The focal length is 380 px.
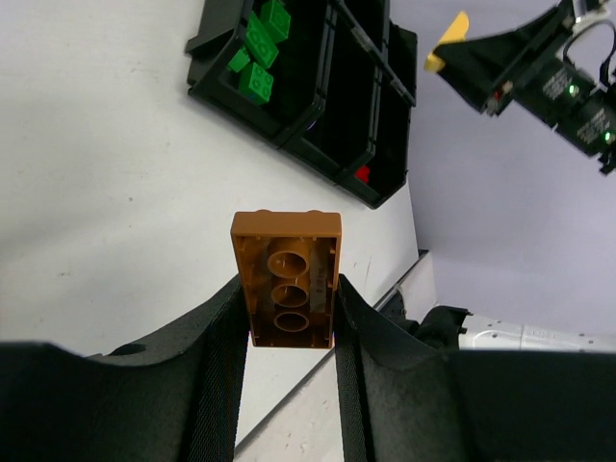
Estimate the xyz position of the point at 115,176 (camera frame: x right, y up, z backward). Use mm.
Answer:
(-157, 46, -306)

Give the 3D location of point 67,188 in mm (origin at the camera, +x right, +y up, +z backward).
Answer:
(-178, 34, -278)

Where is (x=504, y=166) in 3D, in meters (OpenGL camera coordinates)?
(0.381, 0.127, -0.718)

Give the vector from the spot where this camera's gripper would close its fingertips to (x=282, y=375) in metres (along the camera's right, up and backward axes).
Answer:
(-0.024, -0.158, -0.315)

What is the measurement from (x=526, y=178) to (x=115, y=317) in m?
0.72

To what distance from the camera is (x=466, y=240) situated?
2.662 ft

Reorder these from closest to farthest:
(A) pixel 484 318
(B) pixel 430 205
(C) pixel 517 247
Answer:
(A) pixel 484 318 → (C) pixel 517 247 → (B) pixel 430 205

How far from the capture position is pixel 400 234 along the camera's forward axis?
0.77 meters

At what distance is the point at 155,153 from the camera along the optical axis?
336 millimetres

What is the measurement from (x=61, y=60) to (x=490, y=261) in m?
0.80

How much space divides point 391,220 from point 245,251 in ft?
2.10

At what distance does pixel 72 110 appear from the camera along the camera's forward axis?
281mm

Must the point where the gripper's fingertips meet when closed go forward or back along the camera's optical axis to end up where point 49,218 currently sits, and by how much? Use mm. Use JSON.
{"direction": "forward", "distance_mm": 118}

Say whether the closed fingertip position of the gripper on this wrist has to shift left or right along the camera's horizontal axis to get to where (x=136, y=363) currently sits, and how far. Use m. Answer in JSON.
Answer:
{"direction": "left", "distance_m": 0.022}

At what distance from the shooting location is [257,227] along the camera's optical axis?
0.11 m

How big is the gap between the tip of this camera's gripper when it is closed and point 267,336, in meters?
0.02

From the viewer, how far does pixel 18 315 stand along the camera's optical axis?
0.827ft

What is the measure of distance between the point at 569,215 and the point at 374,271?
1.236ft

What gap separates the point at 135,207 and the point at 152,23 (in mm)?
168

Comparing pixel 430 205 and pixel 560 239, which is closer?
pixel 560 239

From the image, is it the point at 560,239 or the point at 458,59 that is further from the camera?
the point at 560,239

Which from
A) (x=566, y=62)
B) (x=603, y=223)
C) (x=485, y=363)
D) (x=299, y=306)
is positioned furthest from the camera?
(x=603, y=223)

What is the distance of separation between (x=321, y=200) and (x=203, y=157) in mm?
209

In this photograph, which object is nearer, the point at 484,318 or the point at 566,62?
the point at 566,62

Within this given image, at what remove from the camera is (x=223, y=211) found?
39.7 centimetres

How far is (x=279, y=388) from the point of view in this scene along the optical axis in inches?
18.06

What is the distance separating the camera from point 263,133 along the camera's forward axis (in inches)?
15.99
